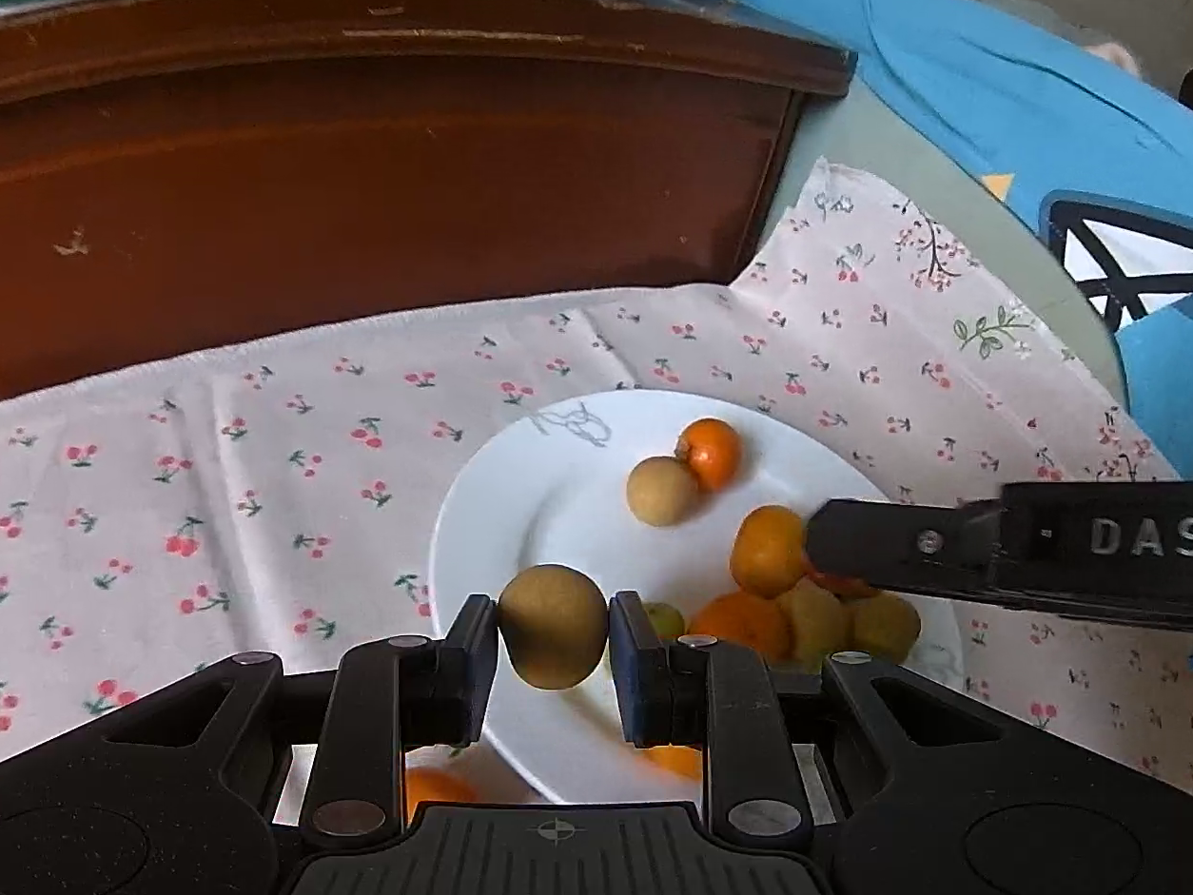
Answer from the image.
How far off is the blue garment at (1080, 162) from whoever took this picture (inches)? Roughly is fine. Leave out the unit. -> 10
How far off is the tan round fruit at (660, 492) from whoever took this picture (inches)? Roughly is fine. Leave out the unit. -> 10
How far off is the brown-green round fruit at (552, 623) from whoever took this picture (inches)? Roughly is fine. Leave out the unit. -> 6
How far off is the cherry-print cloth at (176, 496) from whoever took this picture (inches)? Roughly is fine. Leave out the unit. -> 9
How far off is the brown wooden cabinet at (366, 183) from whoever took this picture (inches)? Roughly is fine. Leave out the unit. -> 11
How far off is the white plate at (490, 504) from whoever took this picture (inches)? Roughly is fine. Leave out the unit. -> 10
